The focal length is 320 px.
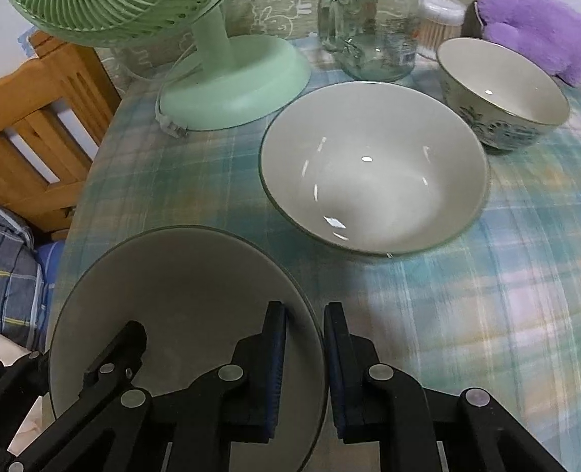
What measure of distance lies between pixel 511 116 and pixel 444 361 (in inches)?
6.66

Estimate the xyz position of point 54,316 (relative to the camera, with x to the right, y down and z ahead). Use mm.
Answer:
(-202, 69, 207)

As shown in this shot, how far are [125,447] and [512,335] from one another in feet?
0.70

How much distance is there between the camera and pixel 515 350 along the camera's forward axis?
0.515ft

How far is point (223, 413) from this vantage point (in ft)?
0.22

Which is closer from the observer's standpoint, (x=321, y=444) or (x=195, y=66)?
(x=321, y=444)

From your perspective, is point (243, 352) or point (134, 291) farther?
point (134, 291)

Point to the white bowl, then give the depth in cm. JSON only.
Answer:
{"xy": [373, 168], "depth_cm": 20.4}

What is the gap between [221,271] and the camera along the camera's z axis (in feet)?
0.45

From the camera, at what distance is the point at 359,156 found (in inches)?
7.98

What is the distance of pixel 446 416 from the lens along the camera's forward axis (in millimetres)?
62

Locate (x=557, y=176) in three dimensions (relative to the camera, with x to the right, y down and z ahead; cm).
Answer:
(25.2, -5.6, 21.5)

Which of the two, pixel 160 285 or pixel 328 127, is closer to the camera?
pixel 160 285

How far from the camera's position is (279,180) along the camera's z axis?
163 mm

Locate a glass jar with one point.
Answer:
(373,14)

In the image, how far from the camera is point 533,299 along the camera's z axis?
0.17 metres

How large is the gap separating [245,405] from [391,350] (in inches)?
5.03

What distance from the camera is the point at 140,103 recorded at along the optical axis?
33.1 cm

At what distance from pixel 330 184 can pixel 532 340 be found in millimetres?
178
